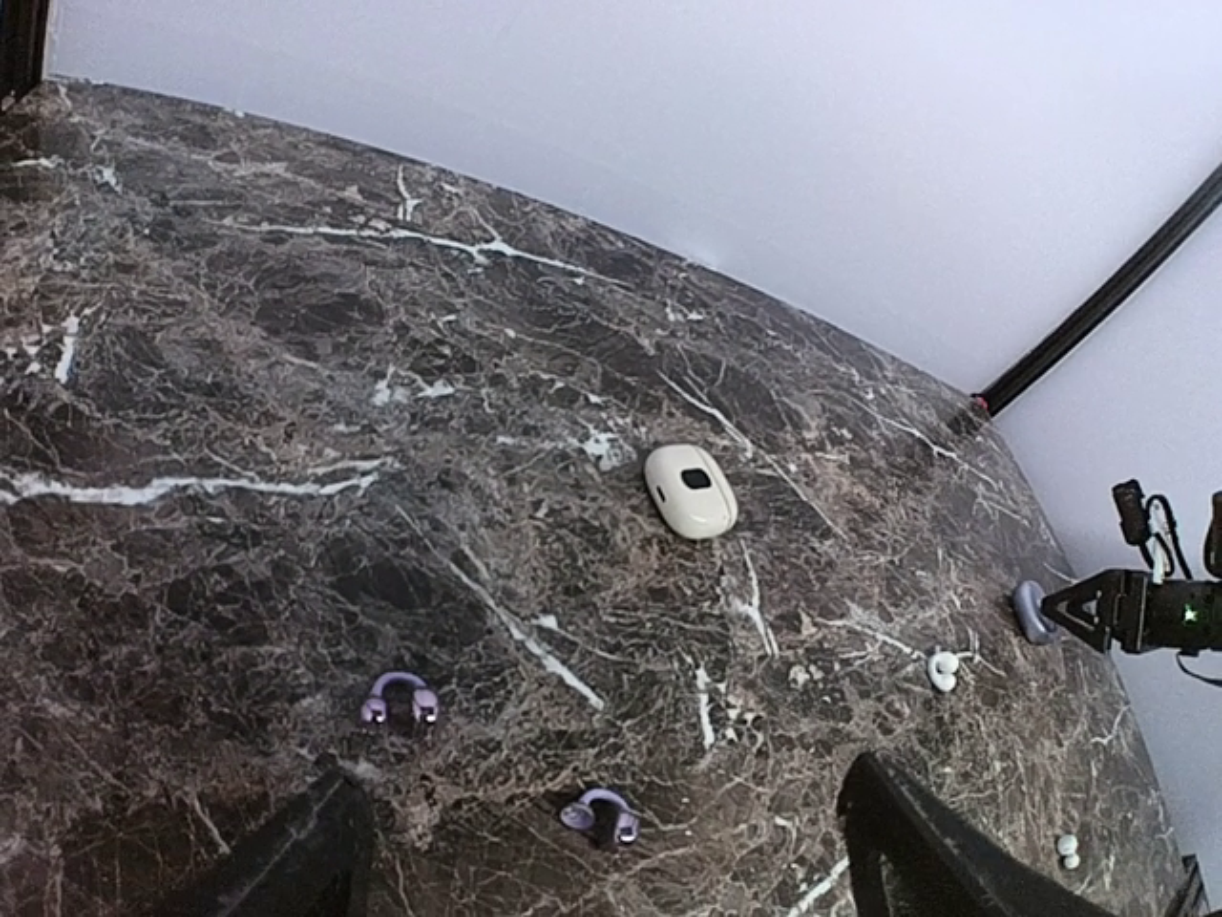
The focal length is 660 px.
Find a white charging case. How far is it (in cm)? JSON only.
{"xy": [690, 488], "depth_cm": 32.7}
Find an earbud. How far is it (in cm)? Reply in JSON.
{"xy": [426, 707], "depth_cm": 20.0}
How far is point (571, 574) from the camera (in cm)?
28.6
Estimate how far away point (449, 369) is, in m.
0.322
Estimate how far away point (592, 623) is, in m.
0.275
